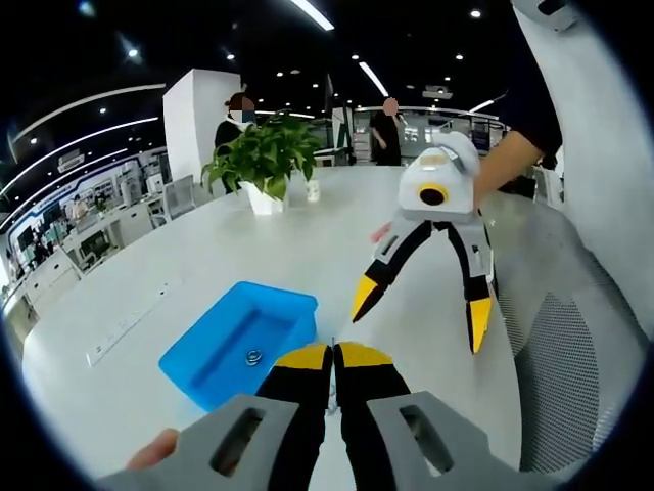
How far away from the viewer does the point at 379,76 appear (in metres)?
3.577

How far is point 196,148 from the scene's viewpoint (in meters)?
2.350

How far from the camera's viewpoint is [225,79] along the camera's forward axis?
7.750 feet

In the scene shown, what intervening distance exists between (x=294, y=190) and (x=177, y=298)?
0.791 m

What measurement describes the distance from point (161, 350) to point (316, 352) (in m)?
0.282

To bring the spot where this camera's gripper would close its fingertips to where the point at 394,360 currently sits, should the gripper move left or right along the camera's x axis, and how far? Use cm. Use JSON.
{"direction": "right", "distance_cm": 6.6}

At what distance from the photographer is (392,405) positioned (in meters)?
0.051

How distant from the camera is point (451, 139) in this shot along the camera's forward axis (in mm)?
162

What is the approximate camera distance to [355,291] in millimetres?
323

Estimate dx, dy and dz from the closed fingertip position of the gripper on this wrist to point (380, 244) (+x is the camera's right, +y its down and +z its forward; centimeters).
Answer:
(5.1, -6.0, 11.7)

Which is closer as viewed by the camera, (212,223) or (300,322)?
(300,322)

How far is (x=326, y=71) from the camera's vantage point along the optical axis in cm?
329.8

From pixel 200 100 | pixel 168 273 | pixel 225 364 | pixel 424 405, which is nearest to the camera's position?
pixel 424 405

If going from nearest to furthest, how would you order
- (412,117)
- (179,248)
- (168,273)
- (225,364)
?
(225,364) → (168,273) → (179,248) → (412,117)

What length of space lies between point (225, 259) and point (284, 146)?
1.178 feet

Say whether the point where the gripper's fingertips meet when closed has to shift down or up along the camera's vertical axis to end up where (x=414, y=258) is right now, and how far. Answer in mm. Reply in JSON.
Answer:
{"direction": "up", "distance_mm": 36}

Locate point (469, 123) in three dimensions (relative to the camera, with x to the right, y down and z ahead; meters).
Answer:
(3.609, -3.203, 4.092)

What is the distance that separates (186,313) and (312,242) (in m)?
0.302

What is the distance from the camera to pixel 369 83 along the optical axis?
3.968 metres

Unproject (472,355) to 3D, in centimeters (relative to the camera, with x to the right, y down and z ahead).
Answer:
(16.3, 12.6, 18.6)

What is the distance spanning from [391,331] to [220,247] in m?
0.459

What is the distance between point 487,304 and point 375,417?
162mm

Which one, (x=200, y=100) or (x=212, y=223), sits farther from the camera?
(x=200, y=100)

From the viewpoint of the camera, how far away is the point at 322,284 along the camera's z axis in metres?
0.343

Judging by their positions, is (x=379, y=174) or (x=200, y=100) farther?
(x=200, y=100)

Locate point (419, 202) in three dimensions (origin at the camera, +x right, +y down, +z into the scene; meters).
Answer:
(0.082, -0.041, 0.185)

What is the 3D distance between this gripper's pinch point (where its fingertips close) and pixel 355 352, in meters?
0.025
